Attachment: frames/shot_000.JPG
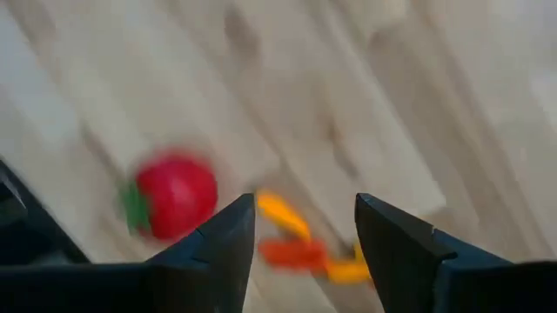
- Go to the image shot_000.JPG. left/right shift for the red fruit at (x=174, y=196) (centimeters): left by 8.2
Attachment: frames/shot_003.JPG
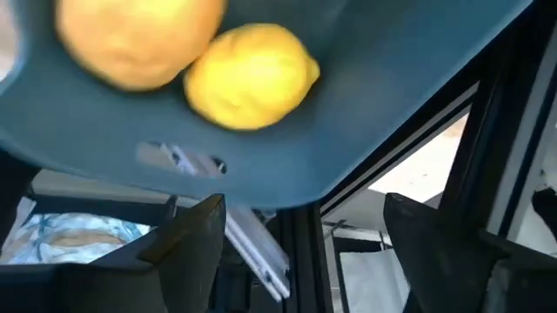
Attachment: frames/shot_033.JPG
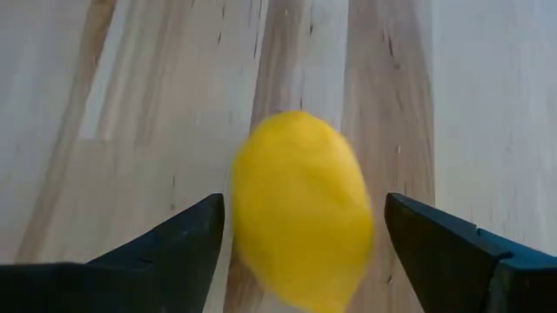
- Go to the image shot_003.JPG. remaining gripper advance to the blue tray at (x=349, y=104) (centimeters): 5.1
